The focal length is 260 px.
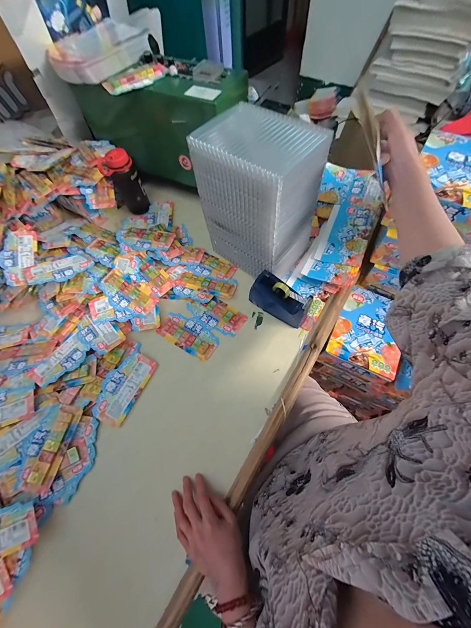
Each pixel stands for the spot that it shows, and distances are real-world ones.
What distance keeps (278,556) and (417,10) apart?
206.0cm

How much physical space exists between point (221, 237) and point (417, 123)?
1691 mm

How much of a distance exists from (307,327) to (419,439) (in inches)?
13.76

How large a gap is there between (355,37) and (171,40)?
1.173m

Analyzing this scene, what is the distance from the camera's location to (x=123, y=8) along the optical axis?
652 millimetres

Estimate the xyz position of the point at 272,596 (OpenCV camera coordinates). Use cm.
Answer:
(3.4, 25.7, 23.2)

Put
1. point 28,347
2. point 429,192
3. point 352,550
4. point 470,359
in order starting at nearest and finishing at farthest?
point 352,550 < point 470,359 < point 429,192 < point 28,347

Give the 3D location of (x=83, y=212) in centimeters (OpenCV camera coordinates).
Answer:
(-42.2, -28.1, 70.9)

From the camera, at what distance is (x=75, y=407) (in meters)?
0.523

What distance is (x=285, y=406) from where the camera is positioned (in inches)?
19.88

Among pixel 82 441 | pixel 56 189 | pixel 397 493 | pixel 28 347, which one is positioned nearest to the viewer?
pixel 397 493

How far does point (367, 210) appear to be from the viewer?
65.3cm

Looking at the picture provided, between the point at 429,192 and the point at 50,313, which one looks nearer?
the point at 429,192

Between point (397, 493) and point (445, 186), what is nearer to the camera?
point (397, 493)

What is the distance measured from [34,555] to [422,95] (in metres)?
2.270

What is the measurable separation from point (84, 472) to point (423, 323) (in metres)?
0.614

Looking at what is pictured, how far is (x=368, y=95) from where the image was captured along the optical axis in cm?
148.5

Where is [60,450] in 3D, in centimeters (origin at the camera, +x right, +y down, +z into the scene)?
(-33.1, 25.7, 48.3)

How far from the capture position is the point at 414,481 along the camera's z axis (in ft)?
0.687

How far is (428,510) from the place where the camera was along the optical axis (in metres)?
0.184

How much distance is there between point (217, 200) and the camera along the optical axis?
1.657 ft

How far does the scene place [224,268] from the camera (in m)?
0.662

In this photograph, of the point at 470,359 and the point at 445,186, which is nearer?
the point at 470,359
